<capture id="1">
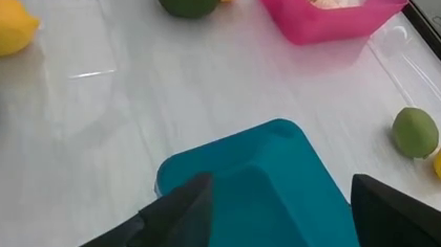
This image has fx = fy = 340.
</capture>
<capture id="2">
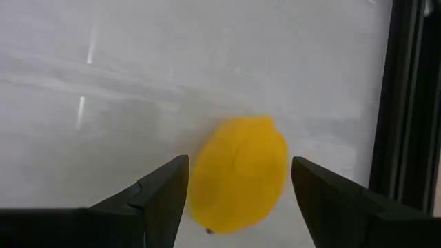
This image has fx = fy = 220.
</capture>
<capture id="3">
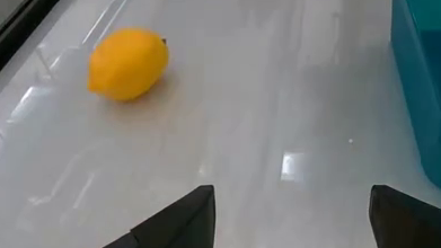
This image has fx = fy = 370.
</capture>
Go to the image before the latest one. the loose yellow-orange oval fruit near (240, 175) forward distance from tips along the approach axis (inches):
0.2
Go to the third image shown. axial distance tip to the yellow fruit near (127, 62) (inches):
7.5
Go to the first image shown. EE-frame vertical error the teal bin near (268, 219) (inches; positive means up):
-5.0
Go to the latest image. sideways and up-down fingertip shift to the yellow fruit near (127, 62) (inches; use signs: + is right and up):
[-4.5, 0.7]
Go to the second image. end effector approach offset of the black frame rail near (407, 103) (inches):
4.6
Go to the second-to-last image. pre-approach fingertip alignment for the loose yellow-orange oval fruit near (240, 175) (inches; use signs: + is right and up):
[0.0, -0.4]
